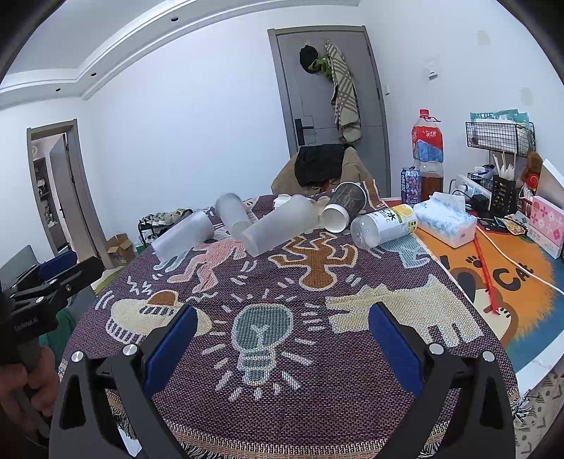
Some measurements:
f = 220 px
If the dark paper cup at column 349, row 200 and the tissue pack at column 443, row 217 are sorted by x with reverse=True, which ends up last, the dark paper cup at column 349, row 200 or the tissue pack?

The dark paper cup

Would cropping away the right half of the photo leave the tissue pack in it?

No

